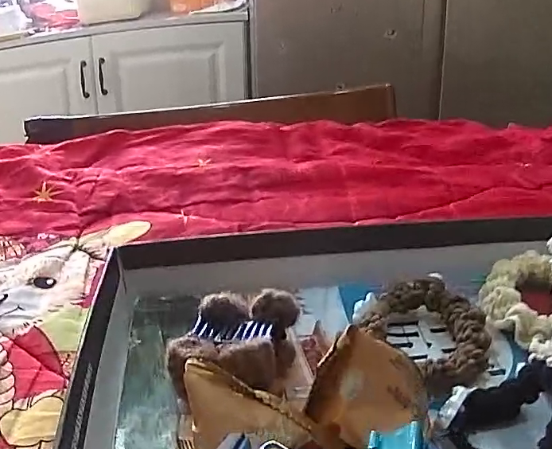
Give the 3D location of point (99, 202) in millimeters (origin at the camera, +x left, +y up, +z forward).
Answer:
(134, 19, 435)

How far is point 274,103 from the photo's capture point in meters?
0.721

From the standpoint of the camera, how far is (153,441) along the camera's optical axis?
0.212m

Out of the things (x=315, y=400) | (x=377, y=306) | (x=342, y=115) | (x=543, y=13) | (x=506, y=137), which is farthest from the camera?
(x=543, y=13)

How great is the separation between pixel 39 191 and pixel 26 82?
137.5 cm

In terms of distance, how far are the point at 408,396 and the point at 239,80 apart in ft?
5.216

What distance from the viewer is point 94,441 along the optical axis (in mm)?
197

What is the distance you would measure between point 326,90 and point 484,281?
44.19 inches

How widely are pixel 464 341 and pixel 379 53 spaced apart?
47.58 inches

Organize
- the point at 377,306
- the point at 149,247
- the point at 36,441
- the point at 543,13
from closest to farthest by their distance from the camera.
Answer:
the point at 36,441 → the point at 377,306 → the point at 149,247 → the point at 543,13

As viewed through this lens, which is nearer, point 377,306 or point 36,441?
point 36,441

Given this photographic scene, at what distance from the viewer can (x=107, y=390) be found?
0.228 metres

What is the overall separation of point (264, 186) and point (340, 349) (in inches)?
10.87

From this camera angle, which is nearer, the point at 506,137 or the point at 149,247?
the point at 149,247

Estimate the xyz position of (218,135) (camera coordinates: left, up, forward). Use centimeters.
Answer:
(5.4, 8.3, 54.6)

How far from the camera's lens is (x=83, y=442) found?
190 mm

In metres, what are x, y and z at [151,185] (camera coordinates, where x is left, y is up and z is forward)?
(0.098, 0.032, 0.460)

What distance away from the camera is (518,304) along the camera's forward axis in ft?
0.849

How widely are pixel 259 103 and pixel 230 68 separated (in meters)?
1.009

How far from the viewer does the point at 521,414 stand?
0.710 ft

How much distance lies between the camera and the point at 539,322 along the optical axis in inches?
9.76

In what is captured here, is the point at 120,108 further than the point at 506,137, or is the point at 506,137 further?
the point at 120,108

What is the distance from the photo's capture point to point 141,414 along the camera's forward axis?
0.739 feet
